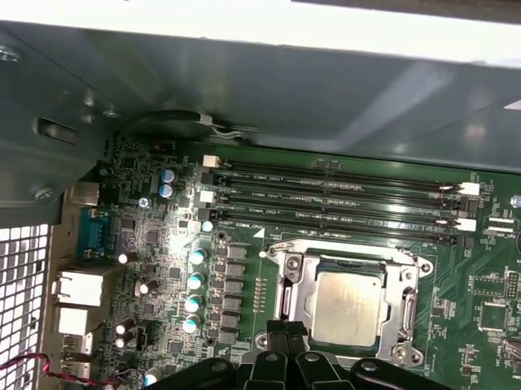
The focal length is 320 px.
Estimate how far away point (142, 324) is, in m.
0.192
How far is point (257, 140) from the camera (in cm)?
19.4
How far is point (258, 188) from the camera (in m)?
0.197
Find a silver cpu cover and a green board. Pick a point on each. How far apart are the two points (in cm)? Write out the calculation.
Silver cpu cover: at (346, 306), depth ~ 18.9 cm
Green board: at (467, 313), depth ~ 19.6 cm
Offset in the image plane ~ 7.7 cm
Depth offset = 19.6 - 18.9 = 0.7 cm
Distance = sqrt(offset in the image plane**2 + depth offset**2) = sqrt(7.7**2 + 0.7**2) = 7.7 cm
